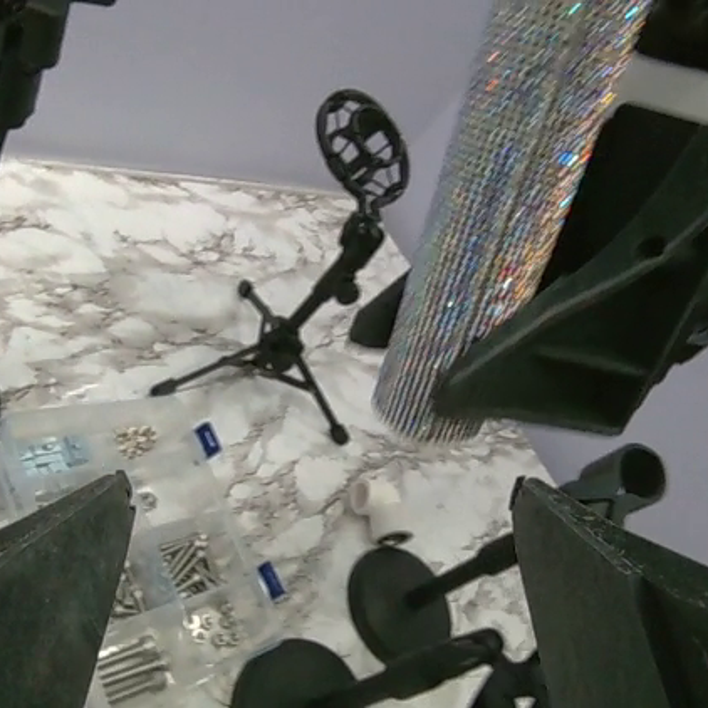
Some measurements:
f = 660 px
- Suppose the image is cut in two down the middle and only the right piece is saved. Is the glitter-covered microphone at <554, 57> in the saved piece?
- Yes.
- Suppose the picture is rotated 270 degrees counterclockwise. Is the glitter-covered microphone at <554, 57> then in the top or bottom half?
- Bottom.
